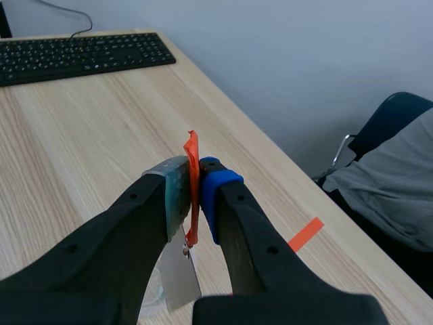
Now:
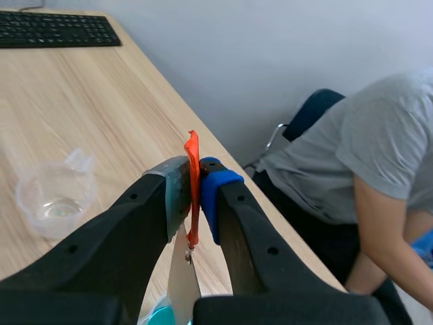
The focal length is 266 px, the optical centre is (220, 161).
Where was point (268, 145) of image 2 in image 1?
[334, 159]
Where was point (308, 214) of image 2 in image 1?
[394, 239]
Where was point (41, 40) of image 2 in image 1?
[96, 66]
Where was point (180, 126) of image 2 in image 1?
[253, 151]
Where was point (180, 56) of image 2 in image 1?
[234, 68]
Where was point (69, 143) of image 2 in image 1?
hidden
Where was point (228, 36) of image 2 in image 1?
[288, 42]
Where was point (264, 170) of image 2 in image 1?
[335, 189]
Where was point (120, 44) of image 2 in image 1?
[174, 61]
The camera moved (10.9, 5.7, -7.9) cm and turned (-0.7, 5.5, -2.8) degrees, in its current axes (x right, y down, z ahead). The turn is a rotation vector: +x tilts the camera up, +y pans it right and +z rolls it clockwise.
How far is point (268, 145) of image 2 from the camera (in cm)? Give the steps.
Match in image 1: (334, 159)
Lens distortion: small
Without the rotation = (334, 159) rotated by (0.7, -5.5, 2.8) degrees = (305, 161)
Shift in x = 305 - 268 = 37 px
Pixels from centre = 305 - 220 = 85 px
Depth = (focal length * move right - pixels from centre * move ahead) / shift = (266 * 10.9 - 85 * (-7.9)) / 37 = (2899.4 - (-671.5)) / 37 = 3570.9 / 37 = 96.5 cm
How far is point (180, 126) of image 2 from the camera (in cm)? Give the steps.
Match in image 1: (253, 151)
Lens distortion: small
Without the rotation = (253, 151) rotated by (0.7, -5.5, 2.8) degrees = (228, 149)
Shift in x = 228 - 180 = 48 px
Pixels from centre = 228 - 220 = 8 px
Depth = (focal length * move right - pixels from centre * move ahead) / shift = (266 * 10.9 - 8 * (-7.9)) / 48 = (2899.4 - (-63.2)) / 48 = 2962.6 / 48 = 61.7 cm
